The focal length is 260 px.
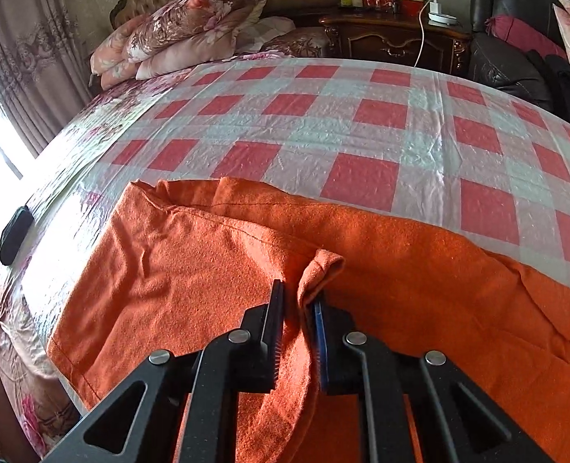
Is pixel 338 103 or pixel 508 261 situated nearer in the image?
pixel 508 261

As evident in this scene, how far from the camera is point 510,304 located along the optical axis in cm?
10.2

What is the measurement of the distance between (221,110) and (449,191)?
0.998 ft

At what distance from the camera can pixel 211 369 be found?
2.50 inches

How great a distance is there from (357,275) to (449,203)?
0.107 m

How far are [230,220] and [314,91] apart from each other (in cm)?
23.5

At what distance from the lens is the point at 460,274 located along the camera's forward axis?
0.381 feet

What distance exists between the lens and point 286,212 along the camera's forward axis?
16.9 cm

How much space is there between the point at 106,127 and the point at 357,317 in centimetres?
113.7

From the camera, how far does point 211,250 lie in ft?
0.552

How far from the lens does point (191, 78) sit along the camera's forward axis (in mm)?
464

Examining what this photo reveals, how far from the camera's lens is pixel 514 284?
0.341 feet

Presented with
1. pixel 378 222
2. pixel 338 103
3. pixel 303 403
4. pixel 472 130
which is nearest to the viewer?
pixel 303 403

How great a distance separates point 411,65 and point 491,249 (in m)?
0.912

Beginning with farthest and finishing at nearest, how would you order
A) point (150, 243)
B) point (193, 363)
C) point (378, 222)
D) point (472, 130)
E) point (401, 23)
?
point (401, 23), point (472, 130), point (150, 243), point (378, 222), point (193, 363)

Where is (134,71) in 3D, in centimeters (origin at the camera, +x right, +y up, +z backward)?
(-92.5, 95.6, -112.8)

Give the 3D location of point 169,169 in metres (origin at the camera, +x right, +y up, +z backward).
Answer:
(-0.137, 0.073, -0.277)

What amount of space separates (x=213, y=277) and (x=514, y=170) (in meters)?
0.287

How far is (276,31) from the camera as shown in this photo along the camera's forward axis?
96.3 centimetres

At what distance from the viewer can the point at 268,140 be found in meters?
0.260

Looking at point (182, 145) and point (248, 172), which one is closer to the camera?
point (248, 172)

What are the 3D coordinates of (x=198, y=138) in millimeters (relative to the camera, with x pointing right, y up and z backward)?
(-111, 117, -299)

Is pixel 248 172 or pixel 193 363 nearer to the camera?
pixel 193 363
